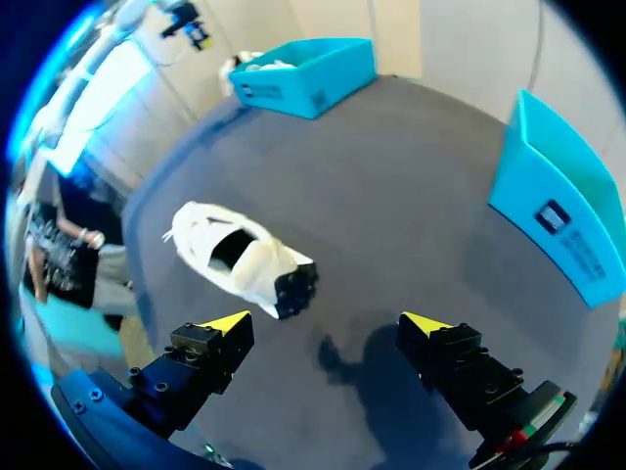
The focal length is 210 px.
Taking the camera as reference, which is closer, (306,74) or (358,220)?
(358,220)

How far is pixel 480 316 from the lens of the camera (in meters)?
0.20

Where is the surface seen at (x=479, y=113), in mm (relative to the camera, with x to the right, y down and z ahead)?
(408, -341, 354)

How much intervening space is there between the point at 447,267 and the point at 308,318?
199 mm

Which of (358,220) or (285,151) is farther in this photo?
(285,151)

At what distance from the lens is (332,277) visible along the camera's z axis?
0.27 m

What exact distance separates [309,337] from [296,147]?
35.5 centimetres

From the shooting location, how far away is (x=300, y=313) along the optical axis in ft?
0.86

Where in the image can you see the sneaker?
(240,257)

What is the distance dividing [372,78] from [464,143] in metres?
0.35

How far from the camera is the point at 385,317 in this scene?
0.24 metres

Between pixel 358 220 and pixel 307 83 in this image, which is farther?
pixel 307 83

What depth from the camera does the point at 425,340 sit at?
3.11 inches

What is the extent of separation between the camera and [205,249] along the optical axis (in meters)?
0.21

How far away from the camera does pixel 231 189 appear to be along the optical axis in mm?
388

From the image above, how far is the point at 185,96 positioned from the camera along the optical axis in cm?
115.0

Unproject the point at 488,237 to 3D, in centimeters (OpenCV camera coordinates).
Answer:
(24.7, -0.5, 24.4)

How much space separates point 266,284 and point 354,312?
120mm
